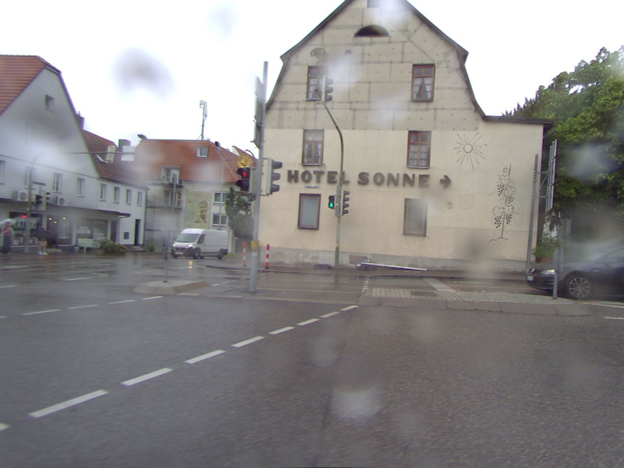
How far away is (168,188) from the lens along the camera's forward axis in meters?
52.3

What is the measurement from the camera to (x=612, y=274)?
9.08 m

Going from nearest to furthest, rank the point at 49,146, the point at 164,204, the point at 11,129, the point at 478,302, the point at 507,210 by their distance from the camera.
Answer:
the point at 478,302
the point at 507,210
the point at 11,129
the point at 49,146
the point at 164,204

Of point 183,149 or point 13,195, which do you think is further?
point 183,149

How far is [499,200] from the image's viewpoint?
16.9 meters

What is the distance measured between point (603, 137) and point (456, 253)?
25.1 ft

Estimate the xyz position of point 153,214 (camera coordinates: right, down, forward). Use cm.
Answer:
(-2126, -252, 5259)

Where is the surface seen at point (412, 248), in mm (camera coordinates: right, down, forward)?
(4649, 625, 17543)

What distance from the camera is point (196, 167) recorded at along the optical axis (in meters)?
50.5

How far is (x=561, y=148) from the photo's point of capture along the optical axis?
17.3 meters

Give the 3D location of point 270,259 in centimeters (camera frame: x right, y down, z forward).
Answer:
(-205, 121, 1905)

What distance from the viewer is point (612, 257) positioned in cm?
918

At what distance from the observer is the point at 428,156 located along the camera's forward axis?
57.3ft

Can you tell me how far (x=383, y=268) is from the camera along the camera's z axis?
57.3 ft

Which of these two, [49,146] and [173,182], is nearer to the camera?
[49,146]

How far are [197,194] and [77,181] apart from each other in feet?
69.5

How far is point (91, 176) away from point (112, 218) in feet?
14.1

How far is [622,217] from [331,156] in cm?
1497

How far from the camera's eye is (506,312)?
269 inches

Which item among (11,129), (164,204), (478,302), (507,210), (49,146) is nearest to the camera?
(478,302)

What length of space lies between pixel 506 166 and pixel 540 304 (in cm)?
1135

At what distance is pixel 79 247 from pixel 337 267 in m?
22.2

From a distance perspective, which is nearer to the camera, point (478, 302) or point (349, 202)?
point (478, 302)
